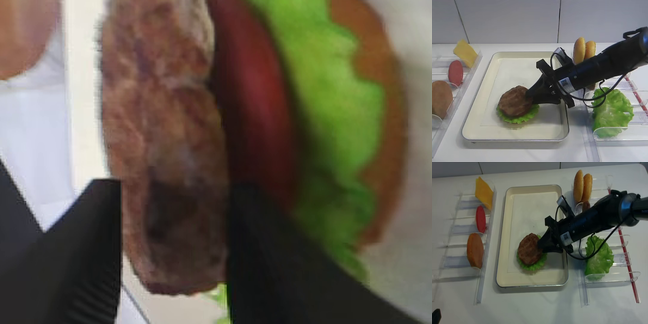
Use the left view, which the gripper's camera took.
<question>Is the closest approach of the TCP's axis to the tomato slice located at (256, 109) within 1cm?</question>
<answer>Nope</answer>
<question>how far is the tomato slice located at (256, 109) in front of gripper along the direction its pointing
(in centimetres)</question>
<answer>1.2cm</answer>
